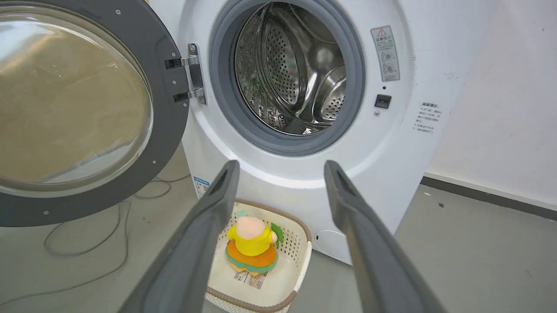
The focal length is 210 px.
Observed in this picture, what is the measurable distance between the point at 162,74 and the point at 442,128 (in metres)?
0.521

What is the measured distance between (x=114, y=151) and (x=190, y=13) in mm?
317

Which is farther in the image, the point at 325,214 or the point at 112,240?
the point at 112,240

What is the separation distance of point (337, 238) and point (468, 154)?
0.624 meters

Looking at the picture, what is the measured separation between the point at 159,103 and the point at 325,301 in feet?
2.024

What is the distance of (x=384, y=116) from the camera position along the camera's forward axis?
0.371 meters

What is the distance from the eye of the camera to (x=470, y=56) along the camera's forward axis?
0.267m

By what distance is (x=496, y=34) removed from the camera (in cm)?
57.6

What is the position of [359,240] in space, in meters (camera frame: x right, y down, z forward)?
(0.027, 0.027, 0.070)

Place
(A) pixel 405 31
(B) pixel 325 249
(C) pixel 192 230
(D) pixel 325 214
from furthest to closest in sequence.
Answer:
(B) pixel 325 249, (D) pixel 325 214, (A) pixel 405 31, (C) pixel 192 230

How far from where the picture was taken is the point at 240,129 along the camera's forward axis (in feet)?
1.775

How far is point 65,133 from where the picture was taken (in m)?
0.343

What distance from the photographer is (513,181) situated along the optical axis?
0.732 meters

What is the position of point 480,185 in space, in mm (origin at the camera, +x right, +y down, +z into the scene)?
(775, 109, 785)

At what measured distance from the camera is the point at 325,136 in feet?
1.445

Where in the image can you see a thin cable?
[83, 252]

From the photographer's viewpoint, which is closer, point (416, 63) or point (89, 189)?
point (416, 63)

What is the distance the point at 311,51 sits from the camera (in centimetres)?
72.9
